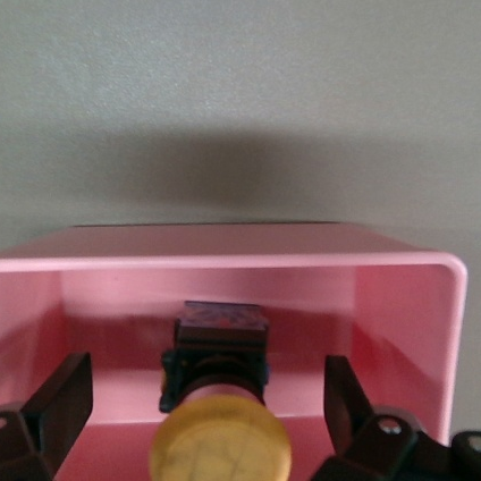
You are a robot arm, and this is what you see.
Q: How far is the yellow button from where the fingertips are?
A: 4.8 cm.
Q: I need the offset from my fingertips to the pink bin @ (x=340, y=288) along my own left/right, up/down and forward/back axes.
A: Right: 5.6 cm, up: 2.1 cm, forward: 3.5 cm.
